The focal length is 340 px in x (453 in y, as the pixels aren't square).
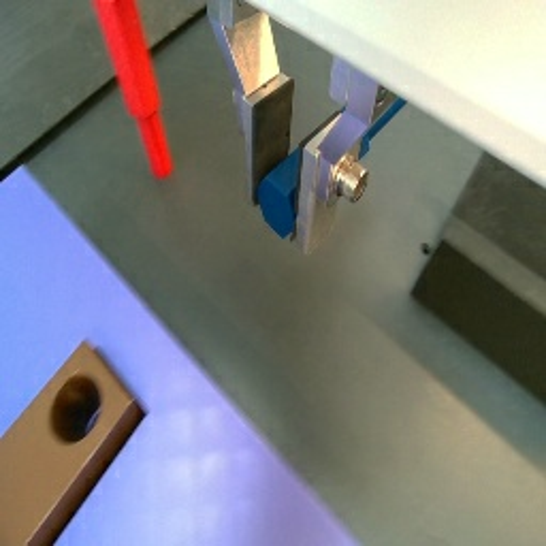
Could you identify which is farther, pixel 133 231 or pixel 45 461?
pixel 133 231

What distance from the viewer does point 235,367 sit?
0.646 feet

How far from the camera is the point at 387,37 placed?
68mm

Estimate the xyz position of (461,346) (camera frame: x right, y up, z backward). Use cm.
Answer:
(11.9, -3.3, -20.2)

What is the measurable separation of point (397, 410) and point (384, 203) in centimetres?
11.2

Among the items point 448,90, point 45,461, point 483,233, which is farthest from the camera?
point 483,233

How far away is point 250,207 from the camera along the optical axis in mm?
242

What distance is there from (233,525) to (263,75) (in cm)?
12.9

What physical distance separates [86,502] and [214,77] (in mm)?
263

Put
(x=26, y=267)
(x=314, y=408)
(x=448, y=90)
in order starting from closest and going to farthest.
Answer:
(x=448, y=90) < (x=26, y=267) < (x=314, y=408)

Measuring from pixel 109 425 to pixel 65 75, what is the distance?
0.784 feet

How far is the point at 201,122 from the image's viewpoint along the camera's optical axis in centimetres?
27.5

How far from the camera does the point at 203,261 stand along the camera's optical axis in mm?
225

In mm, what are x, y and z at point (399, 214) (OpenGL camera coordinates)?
(96, 33, -240)

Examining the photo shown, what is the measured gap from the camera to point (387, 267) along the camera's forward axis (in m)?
0.22

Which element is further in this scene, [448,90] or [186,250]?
[186,250]

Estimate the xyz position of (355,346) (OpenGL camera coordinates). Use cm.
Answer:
(5.4, -3.2, -20.2)

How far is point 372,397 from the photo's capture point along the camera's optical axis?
0.625ft

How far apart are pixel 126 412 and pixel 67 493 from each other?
0.088 feet

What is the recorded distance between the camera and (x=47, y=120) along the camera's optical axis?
260 mm

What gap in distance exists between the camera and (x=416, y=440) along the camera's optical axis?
0.596ft

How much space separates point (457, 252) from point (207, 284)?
146mm

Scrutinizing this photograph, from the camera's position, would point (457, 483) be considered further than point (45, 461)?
Yes
